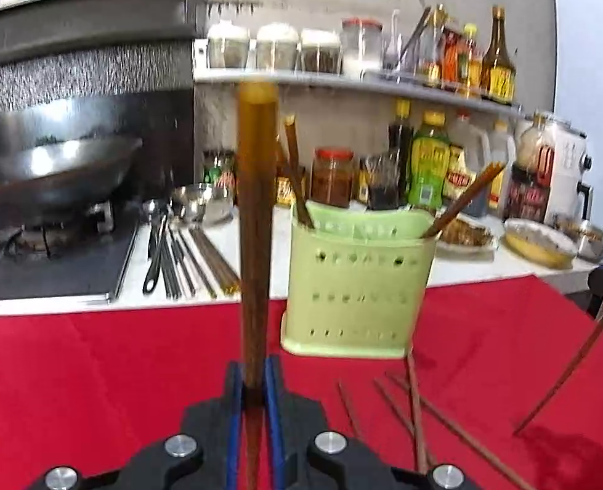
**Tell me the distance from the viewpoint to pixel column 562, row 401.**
31.7 centimeters

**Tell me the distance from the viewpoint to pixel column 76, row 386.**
28.9 centimeters

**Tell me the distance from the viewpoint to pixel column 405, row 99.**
83.9 centimeters

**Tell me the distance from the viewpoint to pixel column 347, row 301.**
35.6 centimeters

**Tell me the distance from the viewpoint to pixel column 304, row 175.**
86.1 centimeters

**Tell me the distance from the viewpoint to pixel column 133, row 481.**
5.8 centimeters

